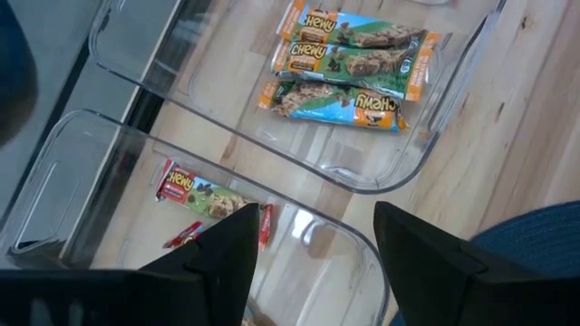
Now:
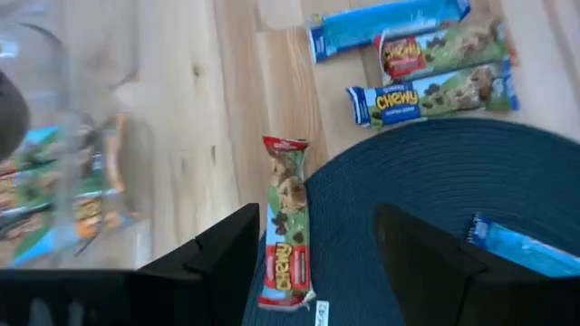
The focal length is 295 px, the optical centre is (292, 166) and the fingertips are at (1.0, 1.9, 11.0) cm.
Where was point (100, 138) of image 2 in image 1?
[413, 46]
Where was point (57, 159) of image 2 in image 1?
[368, 49]
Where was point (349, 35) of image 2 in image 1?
out of view
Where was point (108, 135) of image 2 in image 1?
[422, 45]
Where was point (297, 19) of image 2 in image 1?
out of view
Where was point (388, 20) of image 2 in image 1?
out of view
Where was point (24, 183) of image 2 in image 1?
[330, 55]
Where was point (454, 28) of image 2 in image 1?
out of view
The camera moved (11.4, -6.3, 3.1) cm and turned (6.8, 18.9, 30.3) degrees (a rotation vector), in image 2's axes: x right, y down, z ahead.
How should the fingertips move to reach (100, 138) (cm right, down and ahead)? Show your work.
Match in image 1: (413, 46)
Lens distortion: small
Corrected for the turn = (413, 46) rotated by (-6.8, -18.9, -30.3) degrees = (251, 72)
Shift in x = 251 - 100 = 151 px
Pixels from centre = 251 - 292 = -41 px
Depth = (focal length * move right - pixels from centre * move ahead) / shift = (295 * 11.4 - (-41) * 3.1) / 151 = (3363 - (-127.1)) / 151 = 3490.1 / 151 = 23.1 cm
Right of the camera: about -15.2 cm
Down from the camera: about -2.2 cm
Offset = (right, down, depth) - fingertips = (-15.2, -2.2, 23.1) - (1.0, 1.9, 11.0) = (-16.2, -4.1, 12.1) cm
Between the fingers? no
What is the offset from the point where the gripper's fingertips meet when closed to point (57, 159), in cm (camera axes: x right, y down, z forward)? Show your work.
Match in image 1: (368, 49)
Lens distortion: small
Corrected for the turn = (368, 49) rotated by (-6.8, -18.9, -30.3) degrees = (215, 90)
Shift in x = 215 - 57 = 158 px
Pixels from centre = 215 - 292 = -77 px
Depth = (focal length * move right - pixels from centre * move ahead) / shift = (295 * 11.4 - (-77) * 3.1) / 158 = (3363 - (-238.7)) / 158 = 3601.7 / 158 = 22.8 cm
Right of the camera: about -18.4 cm
Down from the camera: about -0.5 cm
Offset = (right, down, depth) - fingertips = (-18.4, -0.5, 22.8) - (1.0, 1.9, 11.0) = (-19.4, -2.4, 11.8) cm
Between the fingers? no
